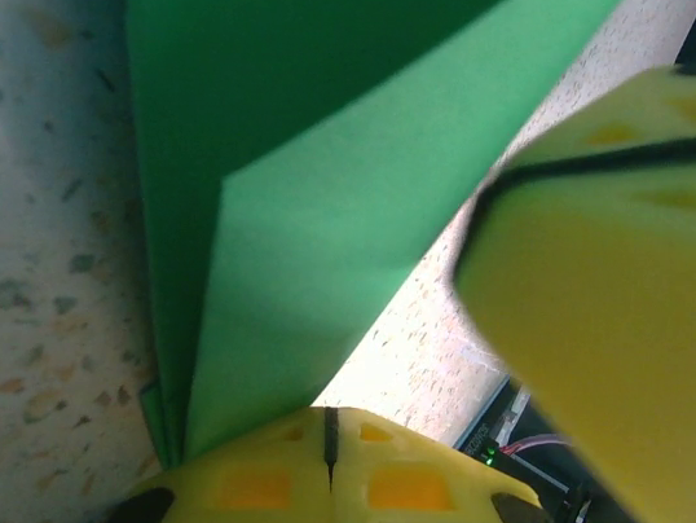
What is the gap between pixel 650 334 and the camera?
1.59 inches

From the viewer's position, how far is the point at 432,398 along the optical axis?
196mm

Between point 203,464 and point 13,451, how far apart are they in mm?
27

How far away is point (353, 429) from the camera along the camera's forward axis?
80 mm

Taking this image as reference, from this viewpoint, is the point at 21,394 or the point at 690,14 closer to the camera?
the point at 21,394

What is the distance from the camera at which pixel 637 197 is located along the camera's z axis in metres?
0.043

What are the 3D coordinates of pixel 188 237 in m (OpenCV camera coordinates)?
(-0.014, -0.002, 0.042)

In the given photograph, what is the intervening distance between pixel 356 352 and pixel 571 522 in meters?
0.295

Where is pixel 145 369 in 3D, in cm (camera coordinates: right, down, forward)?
(-2.3, 1.2, 5.5)

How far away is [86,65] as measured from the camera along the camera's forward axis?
3.5 centimetres

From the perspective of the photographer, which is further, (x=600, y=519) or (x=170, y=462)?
(x=600, y=519)

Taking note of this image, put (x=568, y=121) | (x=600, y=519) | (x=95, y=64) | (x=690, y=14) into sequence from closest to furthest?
(x=95, y=64), (x=568, y=121), (x=600, y=519), (x=690, y=14)

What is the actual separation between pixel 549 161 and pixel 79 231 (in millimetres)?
43

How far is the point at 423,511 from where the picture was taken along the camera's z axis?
59 mm

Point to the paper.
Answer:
(337, 197)

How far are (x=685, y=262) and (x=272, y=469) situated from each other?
54mm

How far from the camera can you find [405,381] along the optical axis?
0.152 meters

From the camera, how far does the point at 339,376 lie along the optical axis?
0.104 metres
